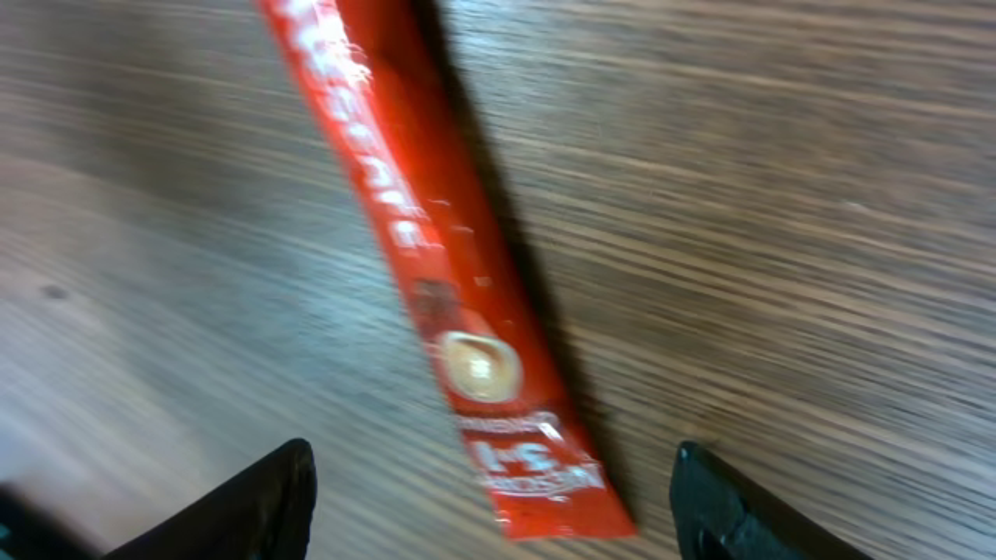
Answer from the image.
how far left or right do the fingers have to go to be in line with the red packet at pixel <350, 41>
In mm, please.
Left by 23 millimeters.

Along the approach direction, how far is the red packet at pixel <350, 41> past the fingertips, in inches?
0.7 inches.

